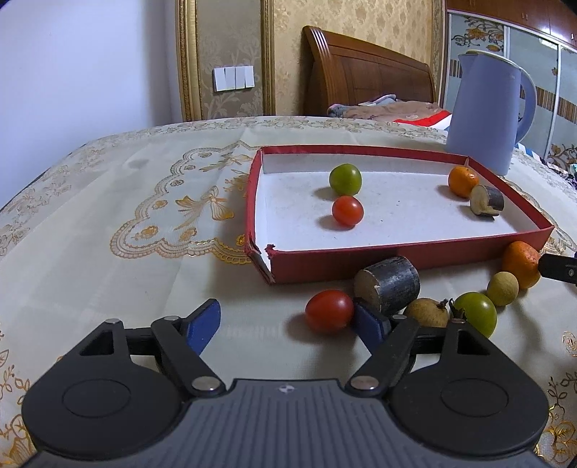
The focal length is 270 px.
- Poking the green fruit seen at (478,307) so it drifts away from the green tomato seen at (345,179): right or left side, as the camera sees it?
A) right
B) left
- B
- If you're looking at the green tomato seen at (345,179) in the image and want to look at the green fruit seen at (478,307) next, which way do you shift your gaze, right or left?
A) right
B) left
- A
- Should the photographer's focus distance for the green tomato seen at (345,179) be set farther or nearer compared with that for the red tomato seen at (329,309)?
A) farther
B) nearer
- A
